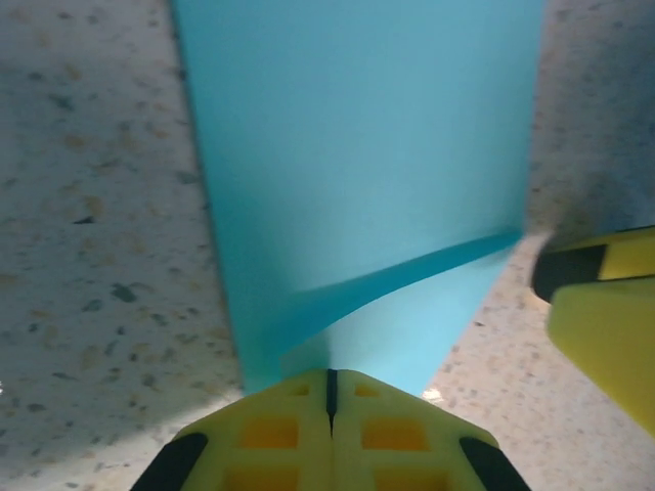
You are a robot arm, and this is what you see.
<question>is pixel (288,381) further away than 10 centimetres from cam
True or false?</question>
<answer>False</answer>
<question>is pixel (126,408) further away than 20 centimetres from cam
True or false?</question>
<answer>False</answer>
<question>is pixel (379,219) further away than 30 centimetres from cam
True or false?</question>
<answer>False</answer>
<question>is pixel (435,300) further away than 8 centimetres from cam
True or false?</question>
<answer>True</answer>
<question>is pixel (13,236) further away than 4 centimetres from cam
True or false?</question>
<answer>True</answer>
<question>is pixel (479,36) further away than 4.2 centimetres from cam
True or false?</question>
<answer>True</answer>
